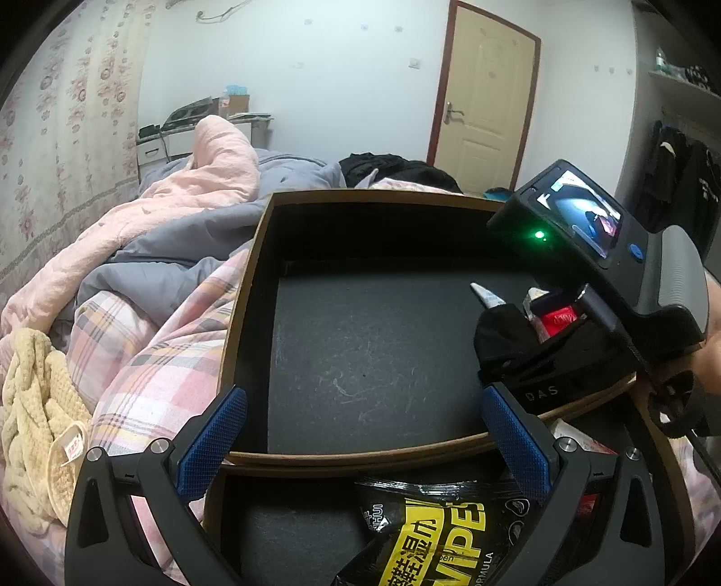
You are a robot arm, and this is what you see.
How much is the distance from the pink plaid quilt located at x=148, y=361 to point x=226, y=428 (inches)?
roughly 6 in
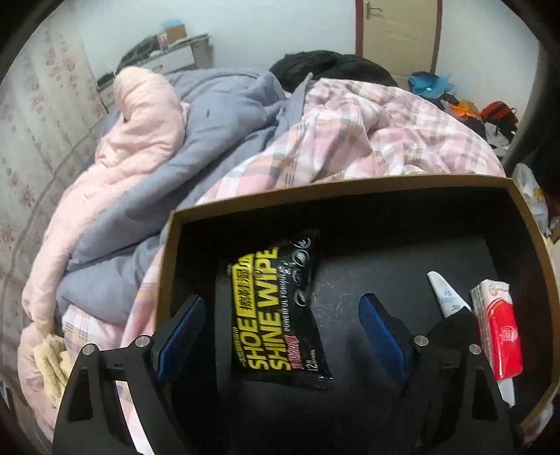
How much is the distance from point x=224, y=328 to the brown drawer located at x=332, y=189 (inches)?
roughly 6 in
